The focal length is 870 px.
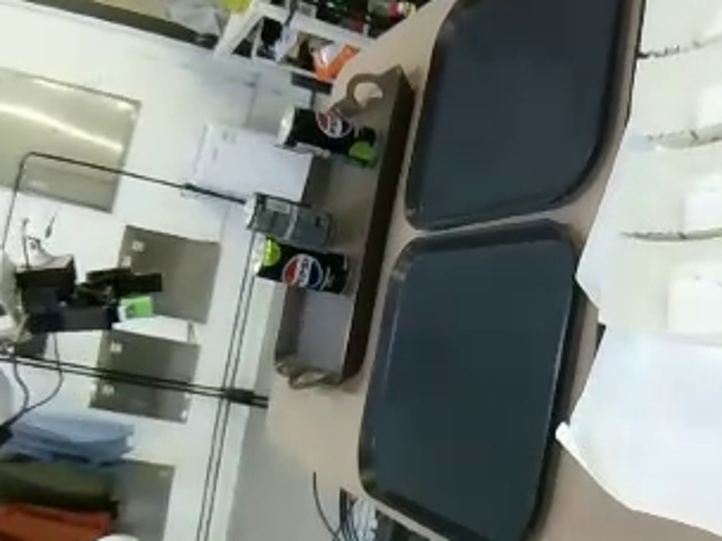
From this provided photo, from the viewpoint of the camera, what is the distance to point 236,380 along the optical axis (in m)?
3.710

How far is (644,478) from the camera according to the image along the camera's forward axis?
44.4 cm

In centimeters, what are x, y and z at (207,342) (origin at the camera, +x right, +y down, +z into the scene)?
(-66.4, 30.4, 369.4)

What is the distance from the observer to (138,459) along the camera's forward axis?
3.596m

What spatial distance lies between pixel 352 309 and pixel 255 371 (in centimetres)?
292.0

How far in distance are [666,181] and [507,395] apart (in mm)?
229

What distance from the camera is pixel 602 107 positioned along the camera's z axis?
1.869 feet

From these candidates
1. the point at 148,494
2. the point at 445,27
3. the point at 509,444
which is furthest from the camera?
the point at 148,494

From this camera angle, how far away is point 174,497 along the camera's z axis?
11.885 ft

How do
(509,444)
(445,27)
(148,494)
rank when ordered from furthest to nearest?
(148,494)
(445,27)
(509,444)

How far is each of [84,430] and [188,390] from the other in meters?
0.487

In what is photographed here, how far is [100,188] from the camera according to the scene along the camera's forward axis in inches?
146.85

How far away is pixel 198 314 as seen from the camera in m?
3.692

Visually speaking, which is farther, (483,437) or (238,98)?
(238,98)

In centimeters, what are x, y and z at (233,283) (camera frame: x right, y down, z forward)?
(-55.2, 5.1, 373.1)

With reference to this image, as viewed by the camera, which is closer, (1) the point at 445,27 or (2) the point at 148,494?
(1) the point at 445,27

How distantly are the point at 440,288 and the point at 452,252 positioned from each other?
33mm

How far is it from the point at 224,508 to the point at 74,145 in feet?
5.708

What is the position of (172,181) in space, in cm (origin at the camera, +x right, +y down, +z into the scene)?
(-84.3, -40.4, 380.3)

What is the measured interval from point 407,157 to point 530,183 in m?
0.247

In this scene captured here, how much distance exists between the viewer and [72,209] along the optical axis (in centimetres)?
369.5

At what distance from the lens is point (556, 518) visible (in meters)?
0.545

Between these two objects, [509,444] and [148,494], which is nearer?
[509,444]
